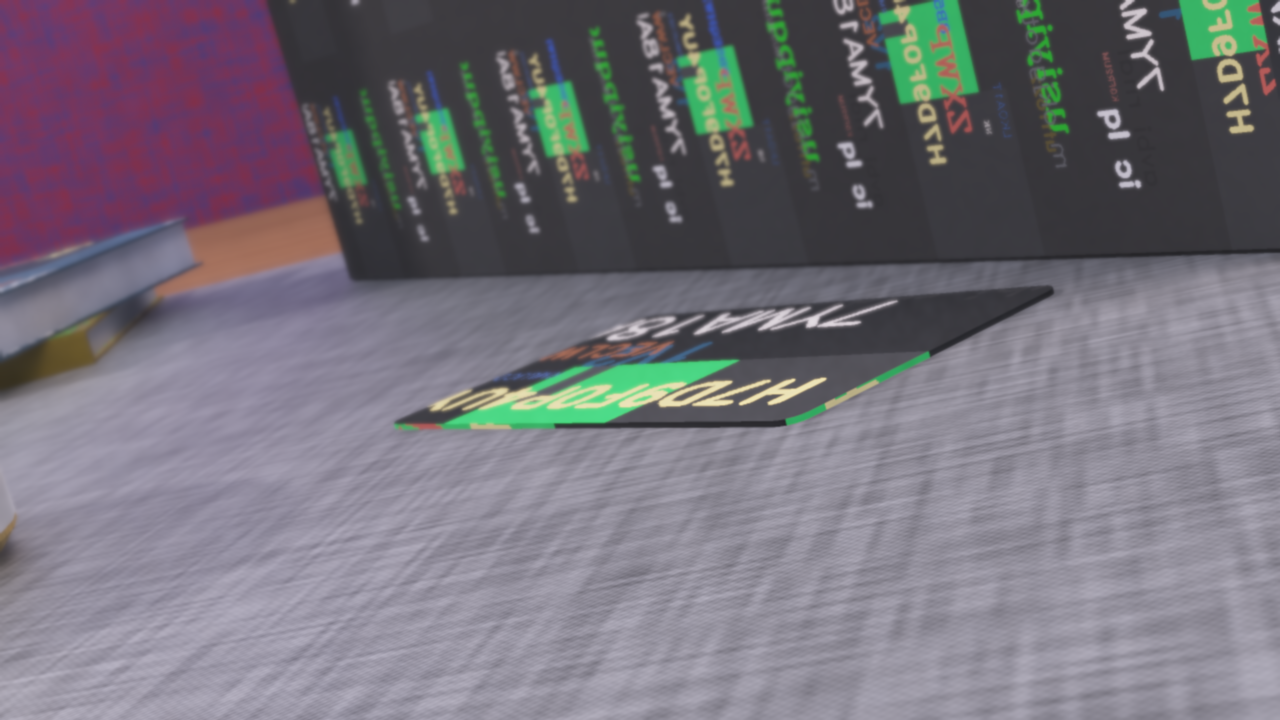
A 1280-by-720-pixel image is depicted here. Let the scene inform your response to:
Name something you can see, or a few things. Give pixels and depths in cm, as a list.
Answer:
- card (727, 364): 25.3 cm

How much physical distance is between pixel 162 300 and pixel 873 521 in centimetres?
47.2

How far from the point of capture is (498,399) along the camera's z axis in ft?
0.90

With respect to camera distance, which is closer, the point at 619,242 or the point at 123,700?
the point at 123,700

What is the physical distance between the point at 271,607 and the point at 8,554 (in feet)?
0.27

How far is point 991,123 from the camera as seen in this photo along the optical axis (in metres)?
0.27

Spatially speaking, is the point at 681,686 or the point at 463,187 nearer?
the point at 681,686

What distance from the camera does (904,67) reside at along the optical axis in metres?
0.28

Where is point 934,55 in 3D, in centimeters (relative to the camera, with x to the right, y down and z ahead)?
(4.4, -4.5, 27.4)

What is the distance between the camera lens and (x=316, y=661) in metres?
0.17

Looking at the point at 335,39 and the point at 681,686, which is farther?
the point at 335,39

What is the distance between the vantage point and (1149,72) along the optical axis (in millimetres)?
240

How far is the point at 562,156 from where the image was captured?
0.38m

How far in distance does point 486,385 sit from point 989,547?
5.65 inches

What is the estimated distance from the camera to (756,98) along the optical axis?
316 millimetres

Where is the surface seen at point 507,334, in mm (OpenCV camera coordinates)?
(-24, -5, 338)

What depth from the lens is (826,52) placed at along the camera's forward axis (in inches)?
11.63

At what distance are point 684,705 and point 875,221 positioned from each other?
17.1 cm
